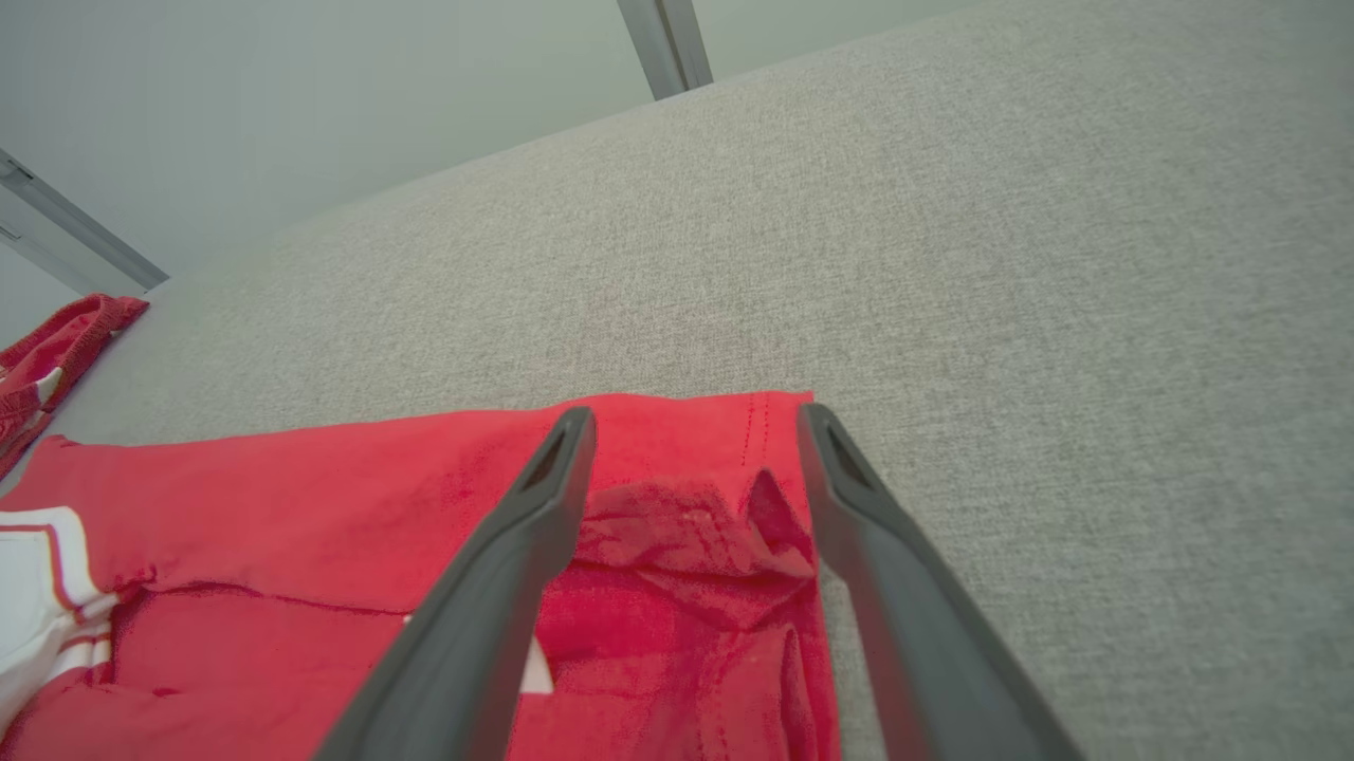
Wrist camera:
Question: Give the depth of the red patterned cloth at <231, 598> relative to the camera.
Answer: 18.6 cm

